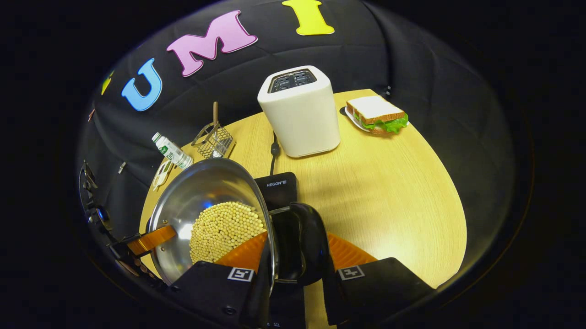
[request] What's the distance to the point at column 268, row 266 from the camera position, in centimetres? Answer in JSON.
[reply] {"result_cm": 7.6}
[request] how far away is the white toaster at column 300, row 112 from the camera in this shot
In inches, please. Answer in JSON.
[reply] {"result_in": 8.4}
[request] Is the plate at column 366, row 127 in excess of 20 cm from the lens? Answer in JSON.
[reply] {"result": true}
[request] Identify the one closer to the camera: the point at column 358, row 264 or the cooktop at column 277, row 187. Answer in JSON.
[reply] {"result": "point at column 358, row 264"}
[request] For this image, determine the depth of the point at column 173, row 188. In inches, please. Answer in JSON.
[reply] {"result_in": 7.5}
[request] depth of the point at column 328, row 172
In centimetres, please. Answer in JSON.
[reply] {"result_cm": 26.8}
